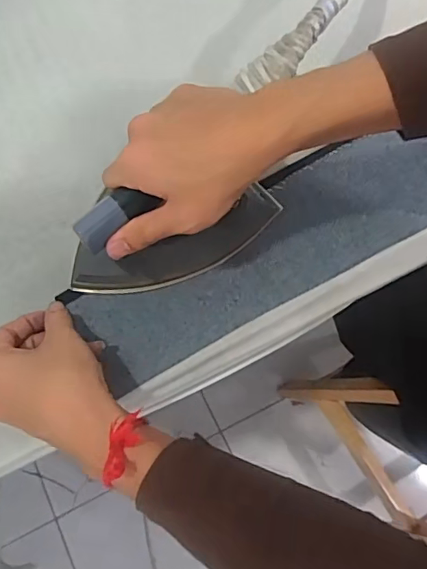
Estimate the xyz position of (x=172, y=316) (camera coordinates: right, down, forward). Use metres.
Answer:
(-0.037, 0.028, 0.469)

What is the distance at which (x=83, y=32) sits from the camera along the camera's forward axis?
1.777ft

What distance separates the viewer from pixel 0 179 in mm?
496

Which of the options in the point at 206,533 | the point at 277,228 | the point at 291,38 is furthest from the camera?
the point at 277,228

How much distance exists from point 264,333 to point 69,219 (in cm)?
21.2

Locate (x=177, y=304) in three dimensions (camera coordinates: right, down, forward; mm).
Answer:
(-33, 17, 473)

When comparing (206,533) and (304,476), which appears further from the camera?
(304,476)

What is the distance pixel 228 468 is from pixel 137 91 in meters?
0.387

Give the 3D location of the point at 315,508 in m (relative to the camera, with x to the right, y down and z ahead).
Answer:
(0.062, 0.139, 0.353)

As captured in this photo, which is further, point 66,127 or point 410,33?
point 66,127

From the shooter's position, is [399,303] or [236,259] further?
[399,303]

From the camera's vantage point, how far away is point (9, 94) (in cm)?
51.8

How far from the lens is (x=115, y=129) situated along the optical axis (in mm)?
527

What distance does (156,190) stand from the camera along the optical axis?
0.368m

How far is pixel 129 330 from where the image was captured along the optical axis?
464 millimetres

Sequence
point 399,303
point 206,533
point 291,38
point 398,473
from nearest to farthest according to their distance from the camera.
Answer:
point 206,533 < point 291,38 < point 399,303 < point 398,473

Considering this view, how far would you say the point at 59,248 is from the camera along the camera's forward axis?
0.480m

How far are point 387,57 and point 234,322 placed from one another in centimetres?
23.9

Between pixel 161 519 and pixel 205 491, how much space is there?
0.034 m

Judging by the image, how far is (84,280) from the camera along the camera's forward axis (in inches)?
18.18

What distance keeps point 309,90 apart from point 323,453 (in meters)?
1.060

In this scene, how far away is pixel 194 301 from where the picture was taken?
47.3 centimetres

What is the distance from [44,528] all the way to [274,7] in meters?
1.107
